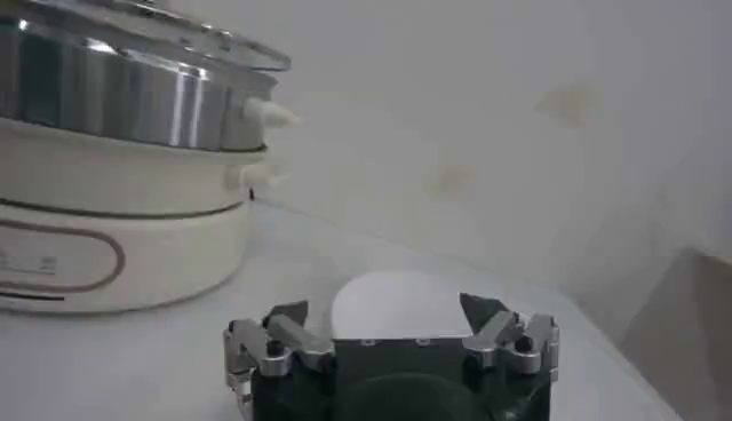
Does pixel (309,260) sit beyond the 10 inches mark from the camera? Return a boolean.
True
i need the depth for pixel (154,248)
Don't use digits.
Twelve inches.
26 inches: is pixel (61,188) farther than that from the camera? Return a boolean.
False
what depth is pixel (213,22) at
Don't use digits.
Twenty-seven inches.
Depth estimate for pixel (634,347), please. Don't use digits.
Twenty-eight inches.
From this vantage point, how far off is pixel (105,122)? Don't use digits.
Ten inches.
